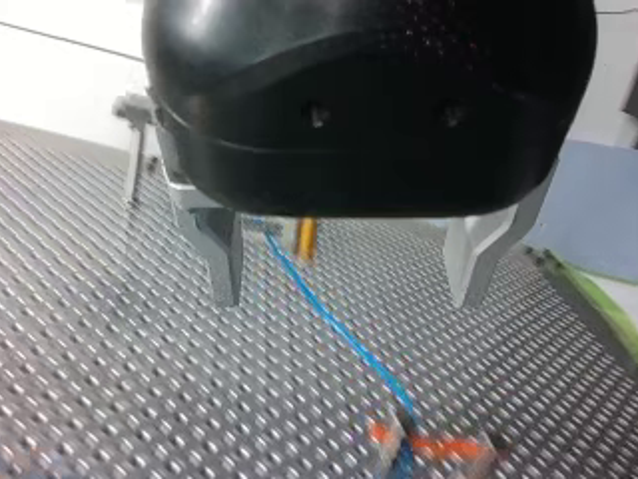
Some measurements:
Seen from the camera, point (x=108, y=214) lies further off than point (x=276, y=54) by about 52.4cm.
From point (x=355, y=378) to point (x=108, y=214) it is 30.3cm.
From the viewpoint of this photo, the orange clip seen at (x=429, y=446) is 42.4cm away.
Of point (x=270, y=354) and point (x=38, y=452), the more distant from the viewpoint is point (x=270, y=354).
